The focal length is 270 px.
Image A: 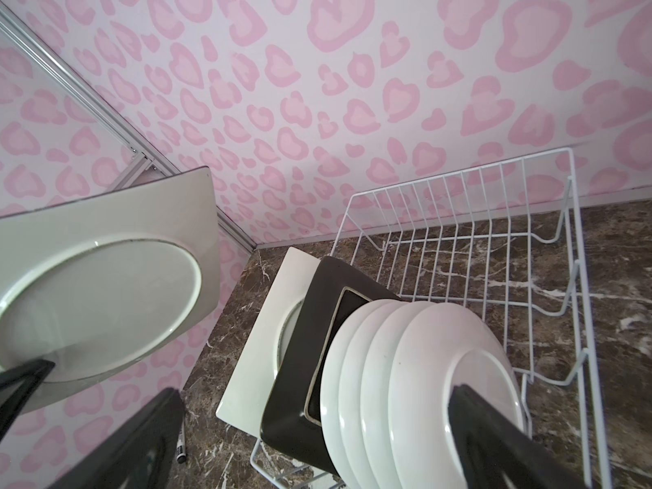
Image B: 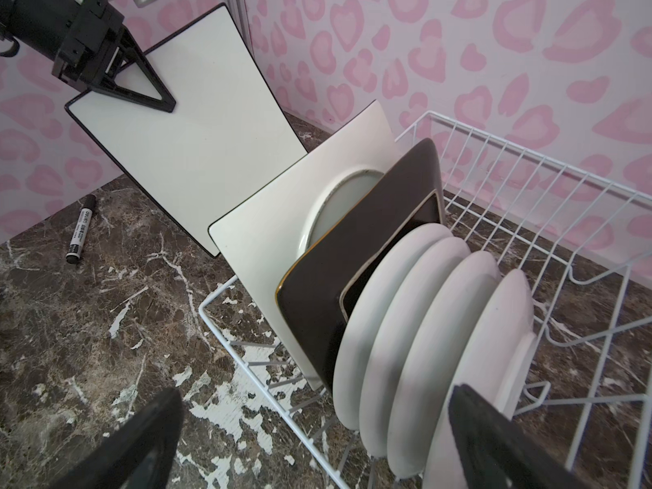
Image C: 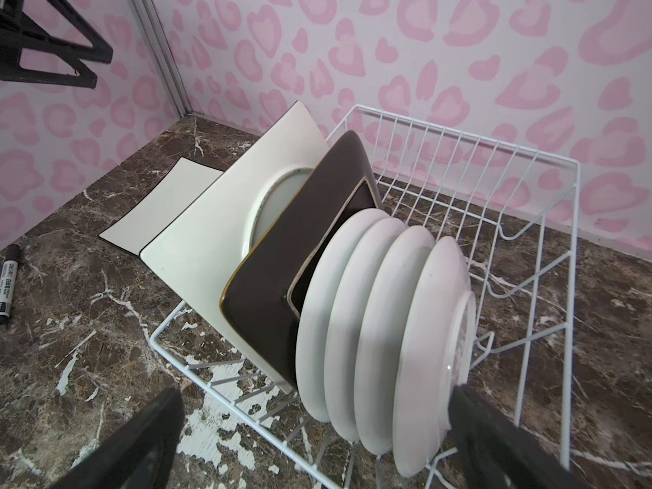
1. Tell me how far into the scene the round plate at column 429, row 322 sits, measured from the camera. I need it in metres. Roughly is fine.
0.19
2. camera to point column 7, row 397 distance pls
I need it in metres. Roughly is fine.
0.32
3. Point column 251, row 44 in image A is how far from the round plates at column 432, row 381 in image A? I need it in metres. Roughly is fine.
0.51
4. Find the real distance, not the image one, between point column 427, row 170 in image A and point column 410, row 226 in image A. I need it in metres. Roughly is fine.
0.12
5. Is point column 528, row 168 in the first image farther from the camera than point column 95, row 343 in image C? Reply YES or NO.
YES
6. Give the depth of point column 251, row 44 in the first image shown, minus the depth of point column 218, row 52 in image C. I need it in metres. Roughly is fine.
-0.13
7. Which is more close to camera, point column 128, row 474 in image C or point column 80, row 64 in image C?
point column 128, row 474 in image C
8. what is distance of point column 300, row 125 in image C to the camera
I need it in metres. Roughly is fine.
0.28
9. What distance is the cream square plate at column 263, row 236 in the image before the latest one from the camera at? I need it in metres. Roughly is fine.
0.20
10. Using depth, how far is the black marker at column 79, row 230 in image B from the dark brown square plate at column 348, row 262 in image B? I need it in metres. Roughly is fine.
0.50
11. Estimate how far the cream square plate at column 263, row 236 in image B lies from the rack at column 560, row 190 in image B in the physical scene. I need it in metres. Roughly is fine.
0.48
